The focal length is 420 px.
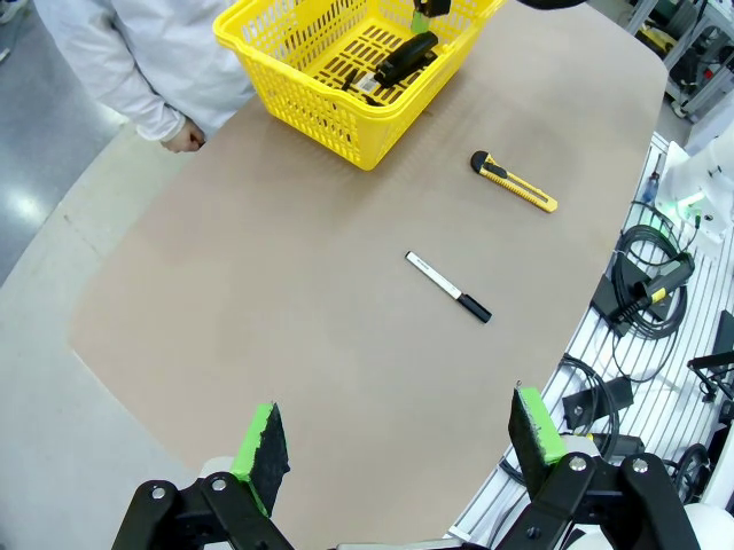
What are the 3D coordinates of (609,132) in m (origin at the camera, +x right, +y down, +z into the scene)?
(0.435, -0.263, 0.618)

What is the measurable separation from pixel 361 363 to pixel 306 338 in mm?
75

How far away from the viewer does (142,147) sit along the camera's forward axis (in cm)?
152.6

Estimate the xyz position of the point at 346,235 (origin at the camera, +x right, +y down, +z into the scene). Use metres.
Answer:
(-0.024, -0.058, 0.545)

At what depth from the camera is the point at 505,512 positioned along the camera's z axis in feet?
1.91

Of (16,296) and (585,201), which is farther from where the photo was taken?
(16,296)

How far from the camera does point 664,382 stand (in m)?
0.66

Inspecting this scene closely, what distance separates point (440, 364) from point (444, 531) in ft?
0.72

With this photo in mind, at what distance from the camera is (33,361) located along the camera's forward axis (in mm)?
1267

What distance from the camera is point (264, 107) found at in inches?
23.26

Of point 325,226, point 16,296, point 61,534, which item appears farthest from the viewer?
point 16,296

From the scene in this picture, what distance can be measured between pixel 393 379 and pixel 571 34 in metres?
0.77

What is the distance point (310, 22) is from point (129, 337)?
1.700ft

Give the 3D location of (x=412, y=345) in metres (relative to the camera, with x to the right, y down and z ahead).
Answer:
(0.059, 0.082, 0.513)

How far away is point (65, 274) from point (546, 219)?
167.1 cm

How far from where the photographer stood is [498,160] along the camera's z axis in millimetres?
586

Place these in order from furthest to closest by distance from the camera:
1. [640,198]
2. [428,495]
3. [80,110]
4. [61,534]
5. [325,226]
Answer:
[80,110]
[61,534]
[640,198]
[325,226]
[428,495]

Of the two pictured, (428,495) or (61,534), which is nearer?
(428,495)

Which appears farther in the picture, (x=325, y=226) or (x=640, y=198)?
(x=640, y=198)

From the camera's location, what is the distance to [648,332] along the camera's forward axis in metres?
0.67

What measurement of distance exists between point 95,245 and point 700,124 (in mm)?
2985

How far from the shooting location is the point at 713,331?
0.69 meters

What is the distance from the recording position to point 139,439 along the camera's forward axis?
1.22 meters
